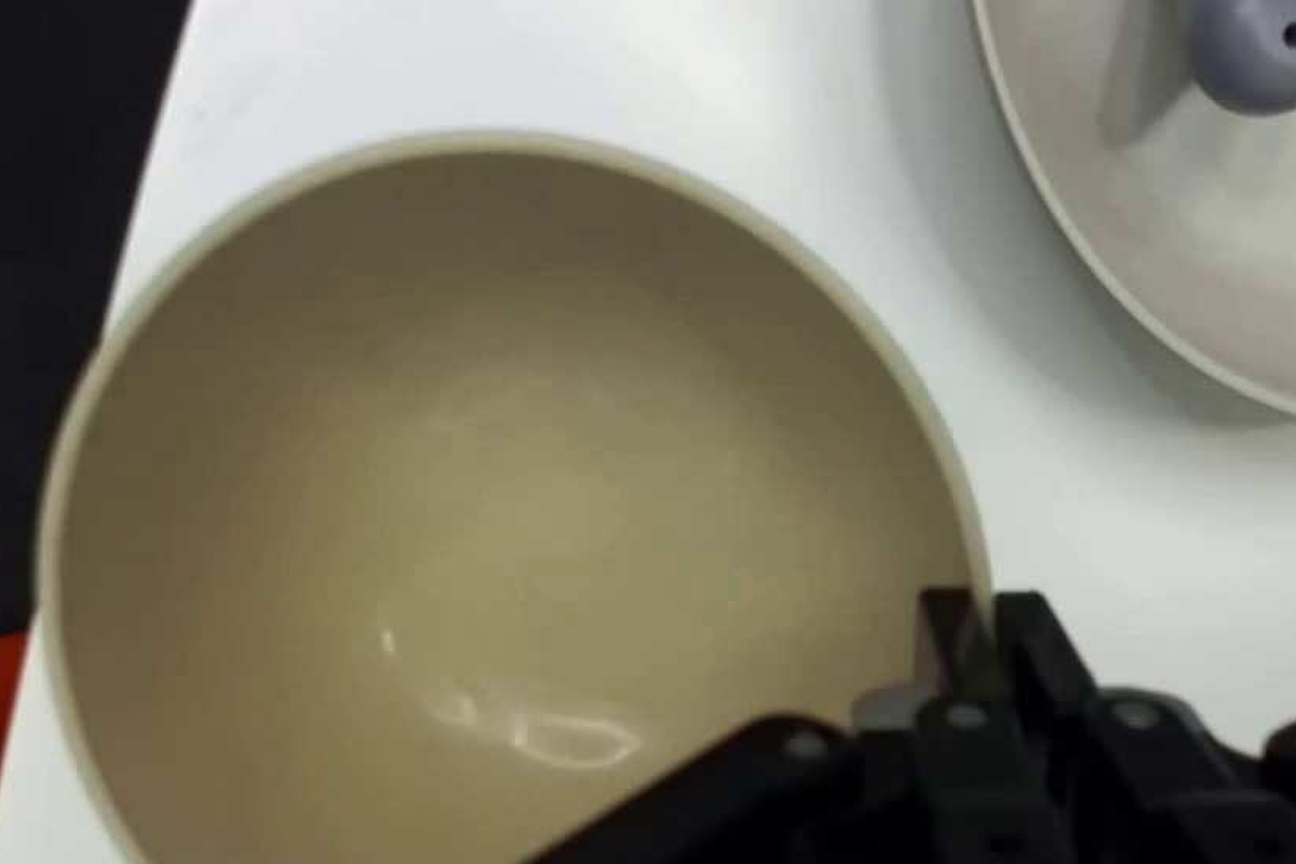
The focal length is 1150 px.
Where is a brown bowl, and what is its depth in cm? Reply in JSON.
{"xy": [481, 446], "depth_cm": 22.9}
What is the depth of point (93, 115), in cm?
52.4
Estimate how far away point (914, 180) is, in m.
0.27
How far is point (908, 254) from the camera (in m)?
0.27
